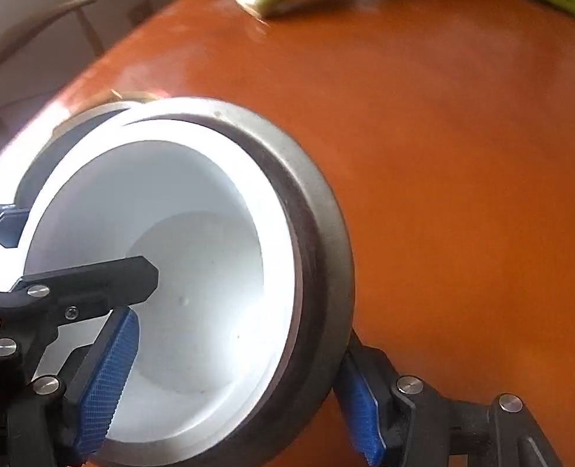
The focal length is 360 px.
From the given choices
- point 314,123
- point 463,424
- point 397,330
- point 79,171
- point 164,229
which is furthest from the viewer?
point 314,123

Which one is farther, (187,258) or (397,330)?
(397,330)

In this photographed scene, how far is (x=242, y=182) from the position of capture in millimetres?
94

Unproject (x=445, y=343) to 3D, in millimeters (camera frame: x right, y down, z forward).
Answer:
(94, 63, 190)

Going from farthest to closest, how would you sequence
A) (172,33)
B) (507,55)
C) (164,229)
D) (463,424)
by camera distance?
(172,33) → (507,55) → (164,229) → (463,424)

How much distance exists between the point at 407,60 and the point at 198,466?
1.181ft

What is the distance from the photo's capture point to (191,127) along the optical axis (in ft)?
0.346

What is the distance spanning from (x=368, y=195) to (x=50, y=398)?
0.221 metres

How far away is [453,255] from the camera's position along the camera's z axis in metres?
0.215

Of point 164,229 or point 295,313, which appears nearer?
point 295,313

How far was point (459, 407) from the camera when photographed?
7.5 cm

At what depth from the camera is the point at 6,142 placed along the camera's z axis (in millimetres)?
782

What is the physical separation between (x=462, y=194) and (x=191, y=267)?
0.194 metres

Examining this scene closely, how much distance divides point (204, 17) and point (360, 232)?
0.370m

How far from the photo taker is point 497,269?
8.12 inches

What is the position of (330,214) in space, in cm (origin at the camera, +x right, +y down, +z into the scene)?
(1.2, -0.5, 10.0)

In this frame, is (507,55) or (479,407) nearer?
(479,407)

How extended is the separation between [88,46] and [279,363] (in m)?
1.162

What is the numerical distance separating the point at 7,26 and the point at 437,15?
1.043 meters

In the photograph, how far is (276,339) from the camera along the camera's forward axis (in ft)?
0.275

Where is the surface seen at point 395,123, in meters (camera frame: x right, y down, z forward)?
(0.090, -0.087, 0.275)

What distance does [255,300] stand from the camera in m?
0.126

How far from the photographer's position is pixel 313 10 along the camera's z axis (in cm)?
38.4
